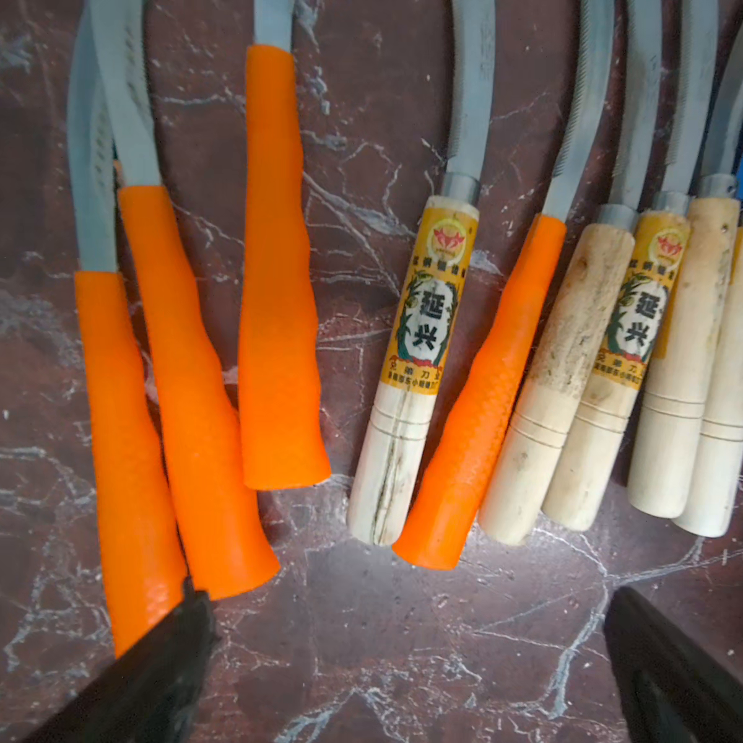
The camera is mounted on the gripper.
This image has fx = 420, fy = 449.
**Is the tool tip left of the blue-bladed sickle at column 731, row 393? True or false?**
True

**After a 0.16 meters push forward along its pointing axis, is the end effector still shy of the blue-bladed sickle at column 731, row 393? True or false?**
False

